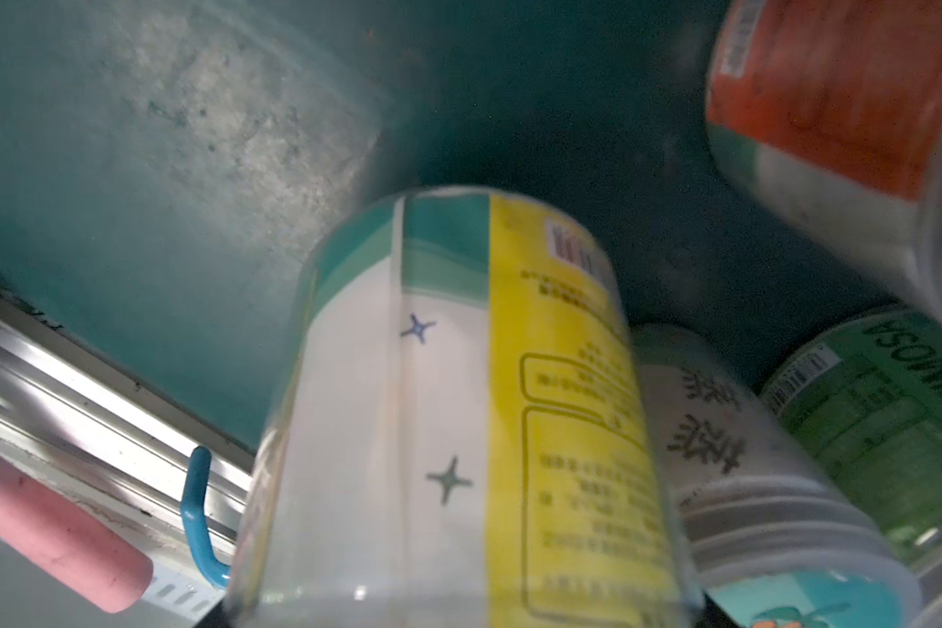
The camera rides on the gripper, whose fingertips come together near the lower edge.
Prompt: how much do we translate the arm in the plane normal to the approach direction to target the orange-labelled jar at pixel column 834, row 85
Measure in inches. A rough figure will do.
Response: Right 3 inches / up 4 inches

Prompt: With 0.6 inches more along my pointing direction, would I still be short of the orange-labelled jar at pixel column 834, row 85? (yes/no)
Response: Yes

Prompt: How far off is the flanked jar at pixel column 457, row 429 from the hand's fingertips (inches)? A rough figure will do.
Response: 2 inches

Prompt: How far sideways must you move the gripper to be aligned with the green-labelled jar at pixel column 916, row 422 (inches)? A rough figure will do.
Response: Right 5 inches

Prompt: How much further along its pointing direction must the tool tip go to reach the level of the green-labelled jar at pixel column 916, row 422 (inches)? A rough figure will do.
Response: 2 inches

